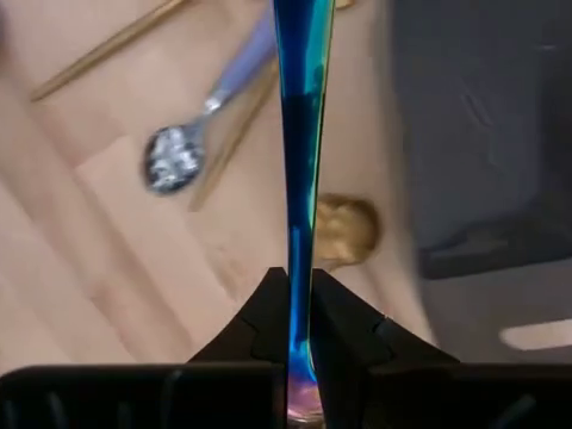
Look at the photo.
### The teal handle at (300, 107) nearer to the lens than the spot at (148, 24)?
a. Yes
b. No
a.

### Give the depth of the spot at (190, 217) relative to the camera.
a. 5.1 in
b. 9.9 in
b.

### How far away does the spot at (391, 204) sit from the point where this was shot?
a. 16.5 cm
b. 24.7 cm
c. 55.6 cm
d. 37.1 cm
b.

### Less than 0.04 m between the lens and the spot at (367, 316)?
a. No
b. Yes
a.

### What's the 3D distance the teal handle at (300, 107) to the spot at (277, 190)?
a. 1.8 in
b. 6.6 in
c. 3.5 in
b.

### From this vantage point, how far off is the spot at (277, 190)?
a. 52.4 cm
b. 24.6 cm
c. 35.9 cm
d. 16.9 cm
b.

